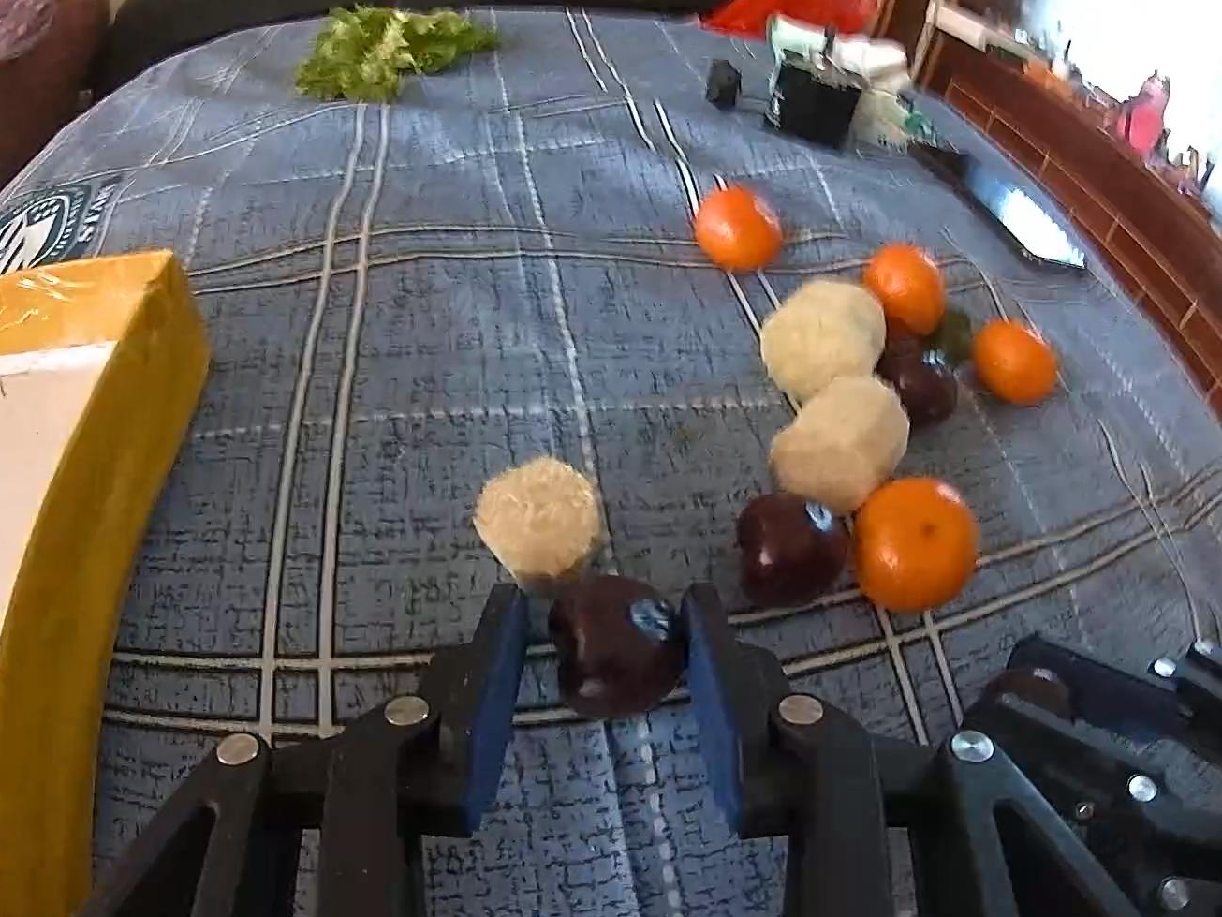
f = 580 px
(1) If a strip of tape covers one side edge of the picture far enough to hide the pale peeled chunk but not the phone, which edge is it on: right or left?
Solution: left
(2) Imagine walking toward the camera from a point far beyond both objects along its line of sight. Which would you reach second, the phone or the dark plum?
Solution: the dark plum
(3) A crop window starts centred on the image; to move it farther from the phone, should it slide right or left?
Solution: left
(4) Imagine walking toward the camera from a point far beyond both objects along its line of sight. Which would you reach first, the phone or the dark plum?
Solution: the phone
